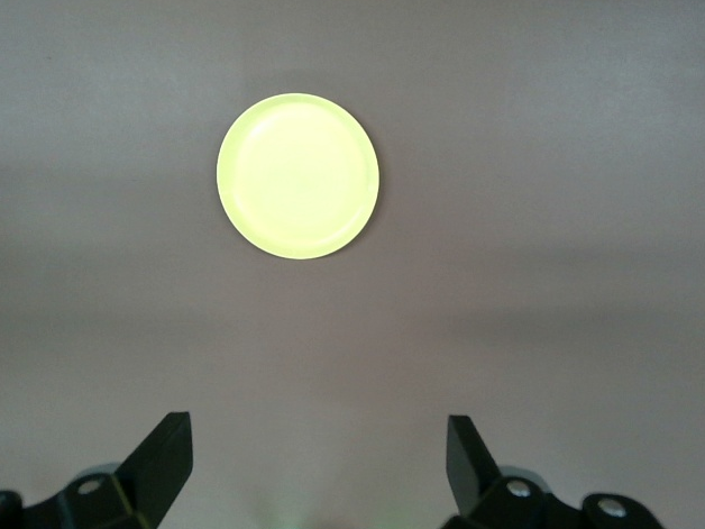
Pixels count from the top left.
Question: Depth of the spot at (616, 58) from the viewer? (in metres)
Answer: approximately 0.461 metres

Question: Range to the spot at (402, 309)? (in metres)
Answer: approximately 0.537 metres

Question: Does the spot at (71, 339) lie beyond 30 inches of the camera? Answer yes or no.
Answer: no

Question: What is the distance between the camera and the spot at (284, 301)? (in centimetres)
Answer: approximately 54.2 centimetres

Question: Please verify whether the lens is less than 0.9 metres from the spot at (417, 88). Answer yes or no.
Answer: yes

